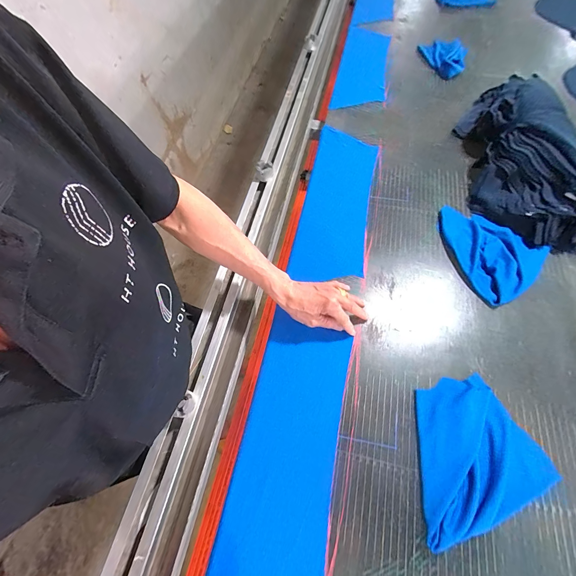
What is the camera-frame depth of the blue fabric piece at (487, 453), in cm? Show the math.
Edge pixels: (443, 377), (443, 551)
True size across the line of sight ≈ 25.3 cm
Size in pixels = 551 − 377 = 174 px
Focal length ≈ 280 px
Distance = focal length × true size ÷ size in pixels = 280 × 25.3 ÷ 174 = 40.7 cm
